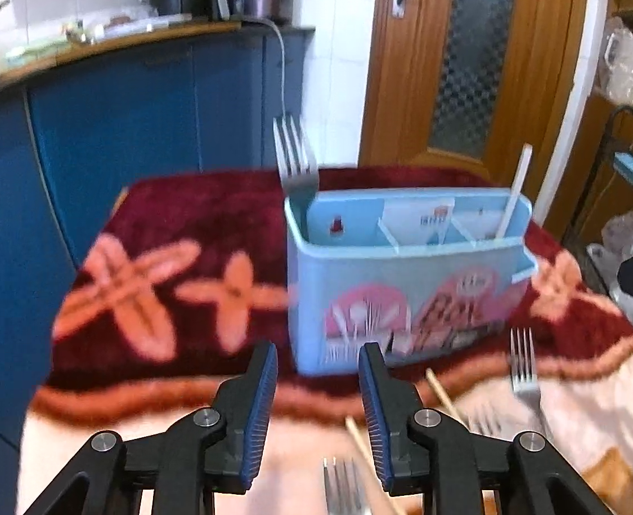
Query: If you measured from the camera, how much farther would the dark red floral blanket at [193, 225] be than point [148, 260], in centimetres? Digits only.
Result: 5.0
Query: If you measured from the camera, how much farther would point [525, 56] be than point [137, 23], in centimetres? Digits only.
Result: 34.4
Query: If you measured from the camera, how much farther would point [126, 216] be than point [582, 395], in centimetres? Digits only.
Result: 15.6
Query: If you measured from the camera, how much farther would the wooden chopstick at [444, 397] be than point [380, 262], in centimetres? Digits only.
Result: 3.5
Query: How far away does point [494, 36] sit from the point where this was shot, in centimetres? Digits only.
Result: 101.4
